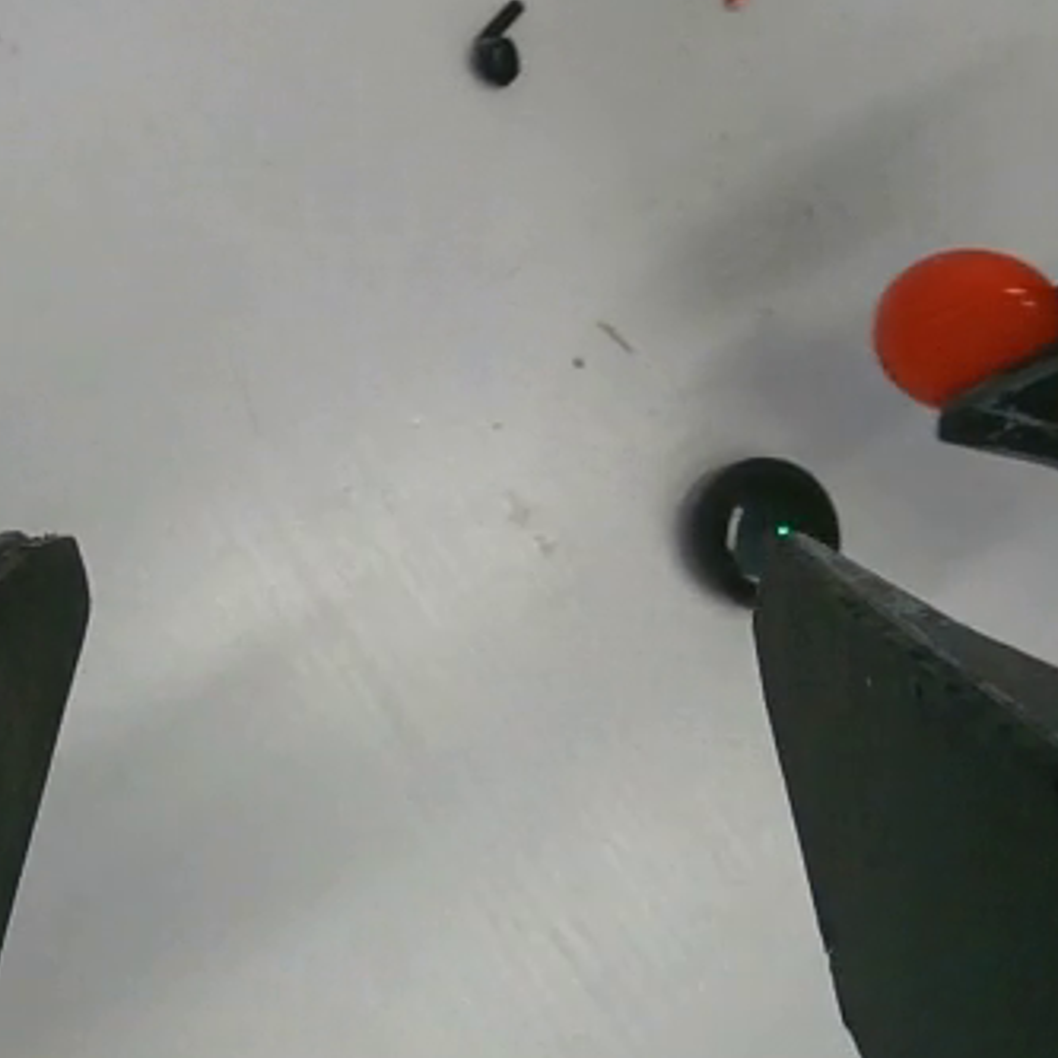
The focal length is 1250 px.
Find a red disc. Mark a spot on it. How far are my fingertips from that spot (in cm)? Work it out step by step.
Where the fingertips would meet: at (408, 557), depth: about 14.9 cm
Red disc: at (961, 316), depth: about 32.4 cm
Forward = object depth - fingertip depth = 32.4 - 14.9 = 17.5 cm
Right of the fingertips: about 14.5 cm
Down from the fingertips: about -4.2 cm
Total distance = sqrt(forward^2 + right^2 + down^2) = sqrt(17.5^2 + 14.5^2 + (-4.2)^2) = 23.1 cm
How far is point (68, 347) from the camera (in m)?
0.365
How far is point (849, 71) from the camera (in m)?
0.451
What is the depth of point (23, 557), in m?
0.133
